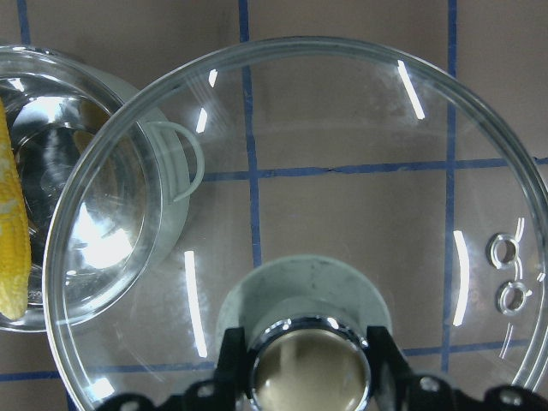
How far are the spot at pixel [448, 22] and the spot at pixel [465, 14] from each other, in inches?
0.8 inches

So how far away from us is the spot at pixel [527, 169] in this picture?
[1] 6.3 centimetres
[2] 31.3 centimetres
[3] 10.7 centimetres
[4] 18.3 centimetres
[4]

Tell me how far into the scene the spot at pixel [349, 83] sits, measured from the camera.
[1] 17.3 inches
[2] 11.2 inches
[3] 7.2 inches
[1]

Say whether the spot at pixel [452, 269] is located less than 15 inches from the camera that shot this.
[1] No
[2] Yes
[1]

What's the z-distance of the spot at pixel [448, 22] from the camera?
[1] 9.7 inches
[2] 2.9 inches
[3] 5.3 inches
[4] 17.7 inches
[4]

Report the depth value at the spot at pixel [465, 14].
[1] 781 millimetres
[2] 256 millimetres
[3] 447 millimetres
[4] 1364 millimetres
[3]

